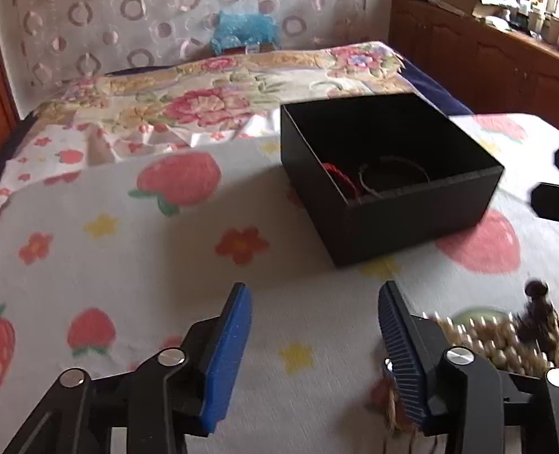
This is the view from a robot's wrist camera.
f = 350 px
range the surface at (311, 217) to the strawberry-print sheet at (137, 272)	12.7 cm
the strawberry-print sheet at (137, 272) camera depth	21.9 cm
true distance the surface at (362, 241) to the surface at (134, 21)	197.4 cm
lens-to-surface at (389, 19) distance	189.6 cm
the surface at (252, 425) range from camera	15.0 cm
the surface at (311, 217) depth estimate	24.6 cm
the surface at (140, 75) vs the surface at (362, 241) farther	The surface at (140, 75)
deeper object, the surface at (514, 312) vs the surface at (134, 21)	The surface at (134, 21)
